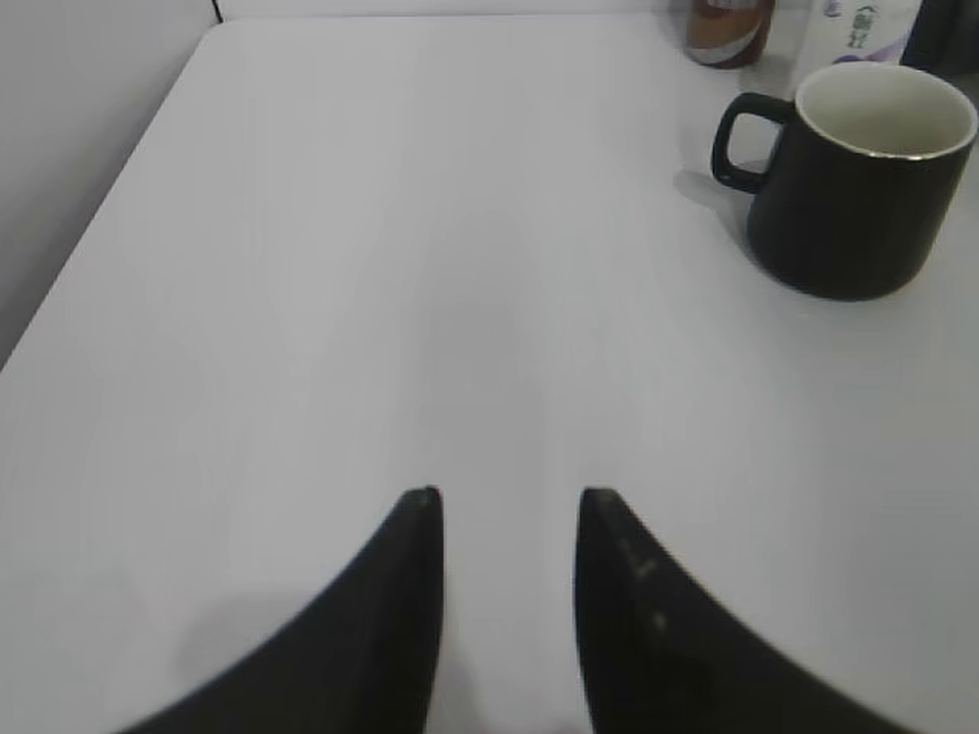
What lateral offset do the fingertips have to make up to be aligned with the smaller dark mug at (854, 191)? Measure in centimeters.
16.0 right
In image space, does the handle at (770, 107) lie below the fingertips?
Nope.
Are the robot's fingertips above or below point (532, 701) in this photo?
Above.
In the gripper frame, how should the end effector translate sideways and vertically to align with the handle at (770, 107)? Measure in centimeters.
13.5 right, 4.9 up
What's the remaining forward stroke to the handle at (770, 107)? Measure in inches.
11.6
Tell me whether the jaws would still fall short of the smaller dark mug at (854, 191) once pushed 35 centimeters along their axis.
Nope.
